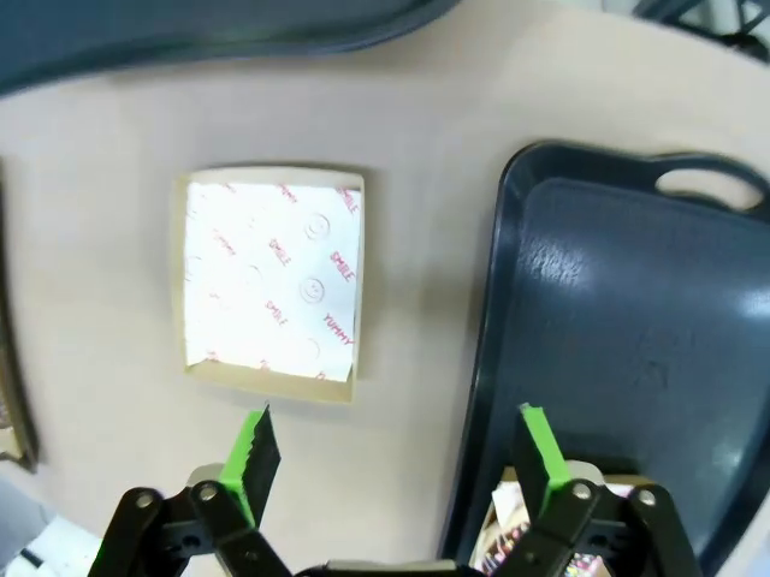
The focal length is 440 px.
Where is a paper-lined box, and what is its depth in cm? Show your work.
Location: (268, 249)
Edges: (262, 392), (271, 168)
Size in the image = √((271 - 262)² + (392 - 168)²) = 224 px
Actual size ≈ 15.5 cm
Distance from the camera = focal length · actual size / size in the image = 440 · 15.5 / 224 = 30.4 cm
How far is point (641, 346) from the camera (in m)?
0.258
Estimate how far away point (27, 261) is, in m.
0.341
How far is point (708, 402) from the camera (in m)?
0.258
